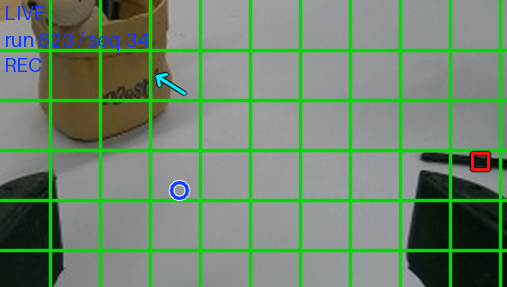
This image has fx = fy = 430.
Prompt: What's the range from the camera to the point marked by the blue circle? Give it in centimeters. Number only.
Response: 24.1

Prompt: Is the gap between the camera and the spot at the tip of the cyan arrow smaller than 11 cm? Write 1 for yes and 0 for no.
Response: 0

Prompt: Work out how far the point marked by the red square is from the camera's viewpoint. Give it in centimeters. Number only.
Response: 29.1

